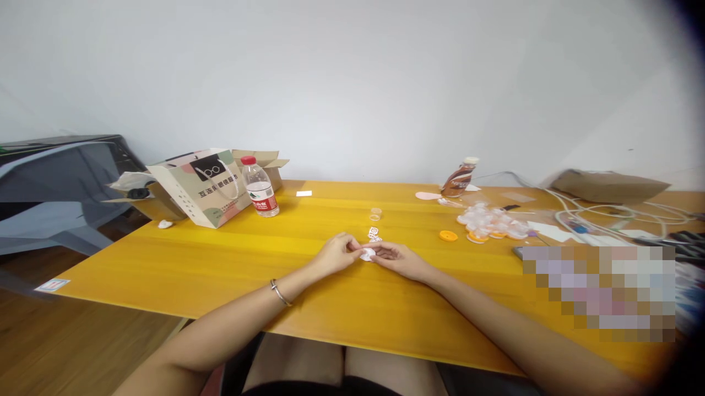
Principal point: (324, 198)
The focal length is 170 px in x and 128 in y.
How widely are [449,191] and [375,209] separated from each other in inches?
11.81

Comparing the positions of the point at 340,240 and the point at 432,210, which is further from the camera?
the point at 432,210

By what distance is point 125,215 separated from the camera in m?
1.40

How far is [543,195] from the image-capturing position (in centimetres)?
57.3

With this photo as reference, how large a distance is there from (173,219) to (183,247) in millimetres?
191

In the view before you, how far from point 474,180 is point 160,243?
114.9 cm

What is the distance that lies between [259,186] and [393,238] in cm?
37.7

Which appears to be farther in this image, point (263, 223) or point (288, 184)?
point (288, 184)

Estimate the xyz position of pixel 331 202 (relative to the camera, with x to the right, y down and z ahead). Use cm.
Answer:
(2.4, 1.7, 57.0)

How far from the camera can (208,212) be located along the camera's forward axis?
43.7 centimetres

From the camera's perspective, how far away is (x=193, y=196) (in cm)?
39.5

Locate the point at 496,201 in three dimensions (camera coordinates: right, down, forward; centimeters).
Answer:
(53.5, 1.2, 53.9)

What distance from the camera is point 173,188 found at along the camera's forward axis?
386 millimetres

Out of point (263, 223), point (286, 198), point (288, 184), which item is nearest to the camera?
point (263, 223)

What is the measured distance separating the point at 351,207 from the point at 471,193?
1.386ft

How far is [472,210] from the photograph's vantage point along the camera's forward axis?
17.54 inches

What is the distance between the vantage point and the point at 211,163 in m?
0.42

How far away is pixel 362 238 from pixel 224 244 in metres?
0.33

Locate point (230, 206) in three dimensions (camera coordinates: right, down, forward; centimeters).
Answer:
(-26.6, 3.1, 49.6)

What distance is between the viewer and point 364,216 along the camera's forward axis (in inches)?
19.69

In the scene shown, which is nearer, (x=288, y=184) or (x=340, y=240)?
(x=340, y=240)

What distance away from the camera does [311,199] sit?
1.927 feet

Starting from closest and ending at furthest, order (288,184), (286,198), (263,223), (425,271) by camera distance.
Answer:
(425,271), (263,223), (286,198), (288,184)
